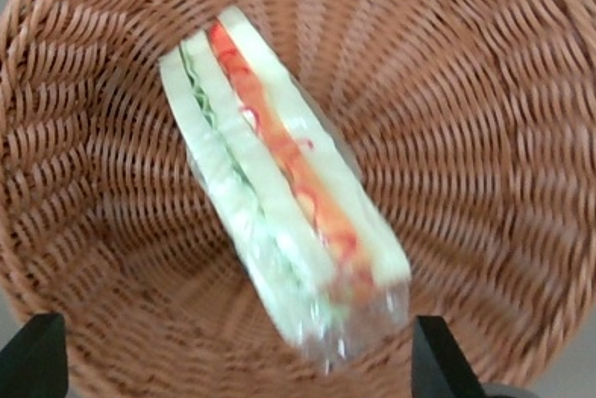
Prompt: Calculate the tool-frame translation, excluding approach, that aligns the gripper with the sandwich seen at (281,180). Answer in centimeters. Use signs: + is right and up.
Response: (1.0, 2.8)

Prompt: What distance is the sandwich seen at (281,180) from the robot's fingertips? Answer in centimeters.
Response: 6.0

